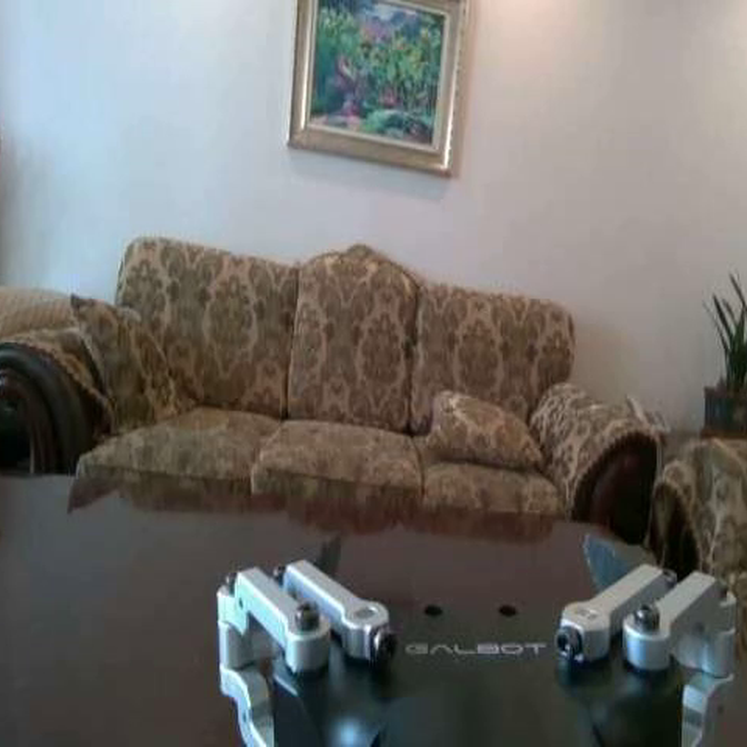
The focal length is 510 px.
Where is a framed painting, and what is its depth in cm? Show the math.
Pixel: (377, 66)
Opposite edges: (294, 78), (457, 88)
Size in the image = sqrt((457 - 294)^2 + (88 - 78)^2) = 163 px
Real size ≈ 78.6 cm
Distance = focal length * real size / size in the image = 510 * 78.6 / 163 = 245.9 cm
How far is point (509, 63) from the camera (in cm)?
253.2
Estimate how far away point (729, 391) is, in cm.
256.0
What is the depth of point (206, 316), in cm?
218.1
